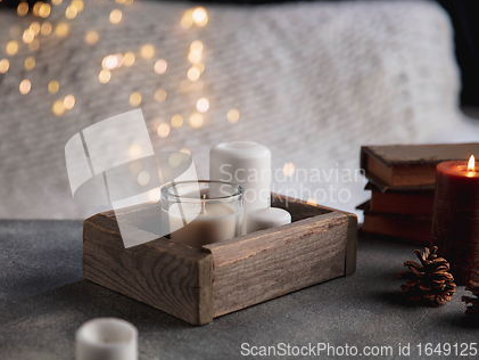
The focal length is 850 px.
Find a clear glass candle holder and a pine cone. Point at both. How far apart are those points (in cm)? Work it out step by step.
Clear glass candle holder: pixel (201, 211), depth ≈ 81.3 cm
Pine cone: pixel (428, 279), depth ≈ 83.2 cm
Difference across the image ≈ 23.3 cm
Depth difference = 83.2 - 81.3 = 1.9 cm
Straight-line distance = √(difference across the image² + depth difference²) = √(23.3² + 1.9²) = 23.4 cm
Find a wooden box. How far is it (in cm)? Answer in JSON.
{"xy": [221, 261], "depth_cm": 76.9}
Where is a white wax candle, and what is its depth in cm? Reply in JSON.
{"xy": [245, 171], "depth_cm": 86.4}
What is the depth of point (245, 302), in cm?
80.1
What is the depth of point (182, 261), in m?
0.761
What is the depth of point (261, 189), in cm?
87.5
